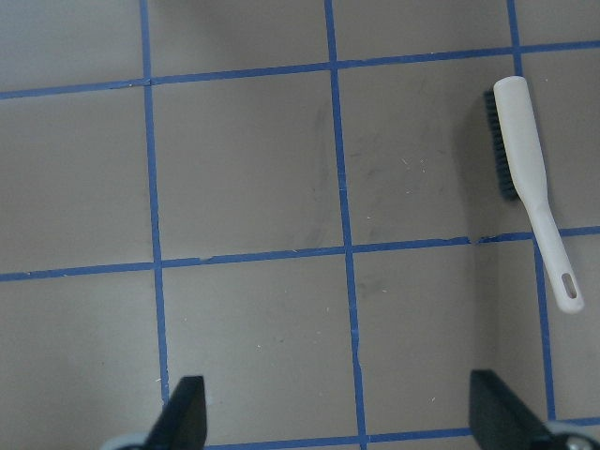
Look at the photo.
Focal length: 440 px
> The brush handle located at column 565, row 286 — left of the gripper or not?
nope
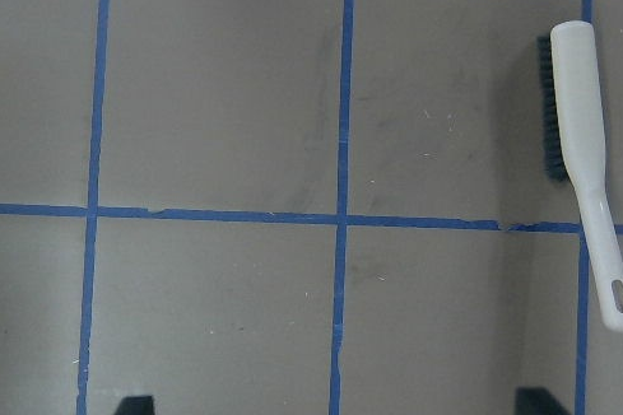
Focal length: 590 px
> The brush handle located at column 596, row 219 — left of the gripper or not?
nope
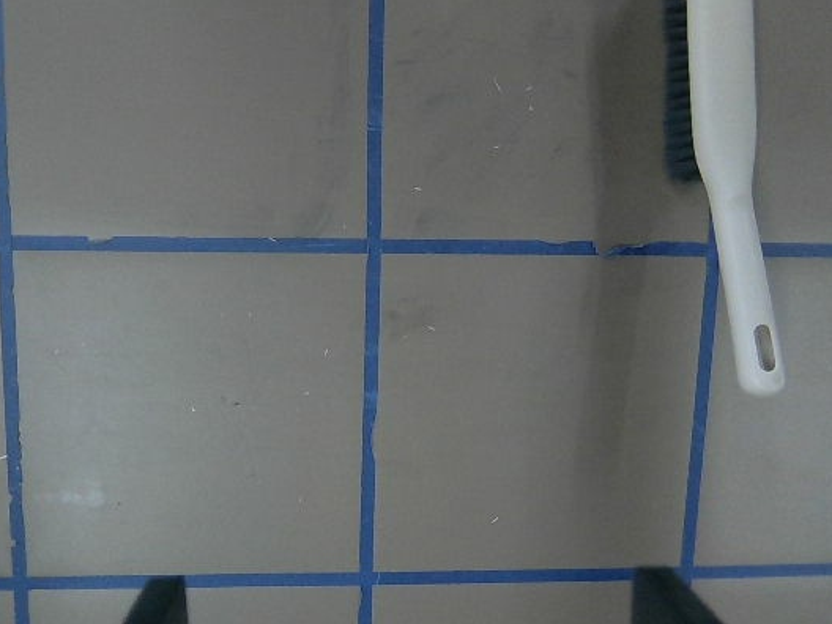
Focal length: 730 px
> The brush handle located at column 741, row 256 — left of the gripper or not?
nope
